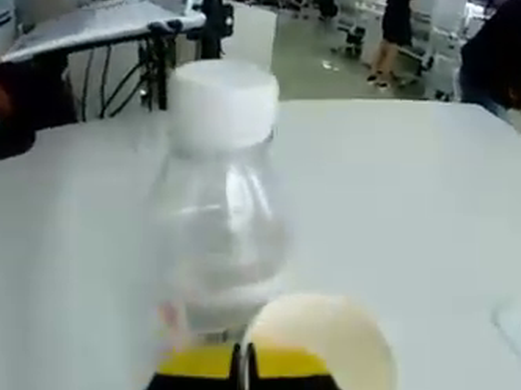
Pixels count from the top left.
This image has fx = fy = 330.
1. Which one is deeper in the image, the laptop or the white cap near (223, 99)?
the laptop
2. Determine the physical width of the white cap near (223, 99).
0.030 m
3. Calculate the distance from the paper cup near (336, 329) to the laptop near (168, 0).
0.493 m
